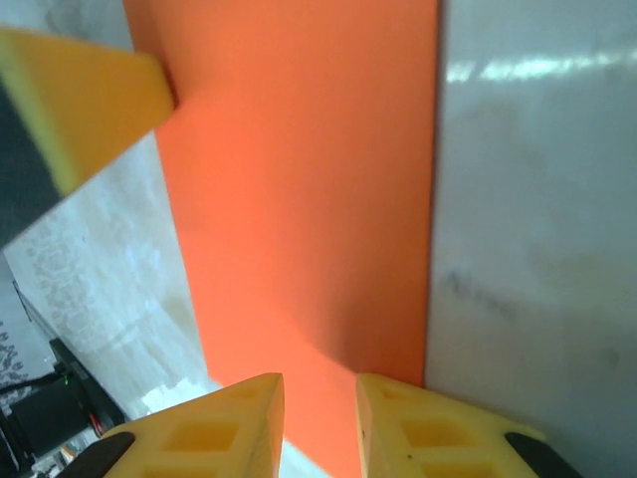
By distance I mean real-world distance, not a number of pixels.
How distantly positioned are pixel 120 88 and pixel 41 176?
2.6 cm

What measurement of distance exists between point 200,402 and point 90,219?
16.7cm

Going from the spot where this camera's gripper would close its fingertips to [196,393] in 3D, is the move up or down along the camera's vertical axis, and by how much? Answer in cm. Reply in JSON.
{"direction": "down", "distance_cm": 3.6}

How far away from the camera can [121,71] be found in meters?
0.085

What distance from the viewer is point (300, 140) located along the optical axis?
0.083 m

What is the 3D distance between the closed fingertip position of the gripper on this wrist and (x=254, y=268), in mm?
39

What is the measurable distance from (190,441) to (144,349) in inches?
6.61

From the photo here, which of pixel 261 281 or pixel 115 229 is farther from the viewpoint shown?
pixel 115 229

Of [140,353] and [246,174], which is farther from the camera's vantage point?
[140,353]

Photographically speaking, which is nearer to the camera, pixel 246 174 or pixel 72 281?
pixel 246 174

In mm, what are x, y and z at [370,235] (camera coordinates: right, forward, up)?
(10, 78, 2)

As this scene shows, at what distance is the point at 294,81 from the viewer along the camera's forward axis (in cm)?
7.8

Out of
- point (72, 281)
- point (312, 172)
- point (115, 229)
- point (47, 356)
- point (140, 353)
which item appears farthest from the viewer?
point (47, 356)

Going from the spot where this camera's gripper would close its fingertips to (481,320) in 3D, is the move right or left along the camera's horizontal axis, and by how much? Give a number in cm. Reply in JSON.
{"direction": "right", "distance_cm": 2.8}

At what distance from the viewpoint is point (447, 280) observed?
0.070 meters

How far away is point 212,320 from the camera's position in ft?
0.467

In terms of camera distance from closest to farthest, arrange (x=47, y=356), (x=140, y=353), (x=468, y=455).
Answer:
(x=468, y=455), (x=140, y=353), (x=47, y=356)

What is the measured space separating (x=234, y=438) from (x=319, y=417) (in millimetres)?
58

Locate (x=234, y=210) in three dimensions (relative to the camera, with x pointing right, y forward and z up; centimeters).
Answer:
(-2.3, 10.8, 0.9)

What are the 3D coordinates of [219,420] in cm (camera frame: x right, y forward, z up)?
(-1.8, 6.9, -3.2)

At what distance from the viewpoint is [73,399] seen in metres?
0.390

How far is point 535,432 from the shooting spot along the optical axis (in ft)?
0.223

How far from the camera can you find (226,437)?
7.0 cm

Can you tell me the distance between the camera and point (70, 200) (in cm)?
21.7

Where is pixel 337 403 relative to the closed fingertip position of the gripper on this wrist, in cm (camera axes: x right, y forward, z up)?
(0.5, 1.3, -0.9)

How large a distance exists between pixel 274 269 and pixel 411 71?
6.1 cm
